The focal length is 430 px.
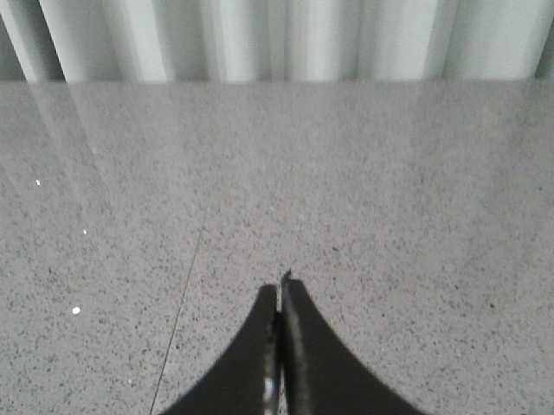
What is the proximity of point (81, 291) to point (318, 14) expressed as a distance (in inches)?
18.49

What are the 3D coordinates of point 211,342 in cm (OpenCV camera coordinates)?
(-4.4, 10.3, 30.3)

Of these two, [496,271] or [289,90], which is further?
[289,90]

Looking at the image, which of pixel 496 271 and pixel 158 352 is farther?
pixel 496 271

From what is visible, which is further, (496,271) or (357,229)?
(357,229)

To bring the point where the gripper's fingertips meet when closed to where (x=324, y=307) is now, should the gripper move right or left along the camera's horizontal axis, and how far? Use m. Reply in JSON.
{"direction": "right", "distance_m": 0.035}

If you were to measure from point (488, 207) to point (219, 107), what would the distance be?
0.363 metres

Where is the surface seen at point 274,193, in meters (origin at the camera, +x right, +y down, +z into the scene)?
(0.001, -0.004, 0.440)

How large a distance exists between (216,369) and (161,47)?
633 millimetres

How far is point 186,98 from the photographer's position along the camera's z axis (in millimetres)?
624

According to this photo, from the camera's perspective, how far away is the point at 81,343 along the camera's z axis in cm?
30.6

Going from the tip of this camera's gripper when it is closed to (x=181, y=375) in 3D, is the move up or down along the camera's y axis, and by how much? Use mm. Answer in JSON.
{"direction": "down", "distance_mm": 86}

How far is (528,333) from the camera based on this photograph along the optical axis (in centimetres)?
30.4

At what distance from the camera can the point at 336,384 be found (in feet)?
0.224

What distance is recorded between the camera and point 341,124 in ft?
1.809

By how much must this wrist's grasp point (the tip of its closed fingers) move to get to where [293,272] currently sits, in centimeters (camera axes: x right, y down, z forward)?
(1.3, 3.1, 23.7)

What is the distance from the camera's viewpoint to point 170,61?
0.655 m

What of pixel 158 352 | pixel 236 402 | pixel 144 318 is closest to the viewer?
pixel 236 402

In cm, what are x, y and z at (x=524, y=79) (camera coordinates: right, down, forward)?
(37.4, -17.6, 64.3)

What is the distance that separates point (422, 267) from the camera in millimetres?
355

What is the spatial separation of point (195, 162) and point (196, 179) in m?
0.033

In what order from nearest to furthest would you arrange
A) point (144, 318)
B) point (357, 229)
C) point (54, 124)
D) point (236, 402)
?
point (236, 402), point (144, 318), point (357, 229), point (54, 124)

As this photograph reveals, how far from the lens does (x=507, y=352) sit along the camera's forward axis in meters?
0.293

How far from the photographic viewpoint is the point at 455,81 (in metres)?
0.646

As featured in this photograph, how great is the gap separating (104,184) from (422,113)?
407 mm

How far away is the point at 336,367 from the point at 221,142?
466mm

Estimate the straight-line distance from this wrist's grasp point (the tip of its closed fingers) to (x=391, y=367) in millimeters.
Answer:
202
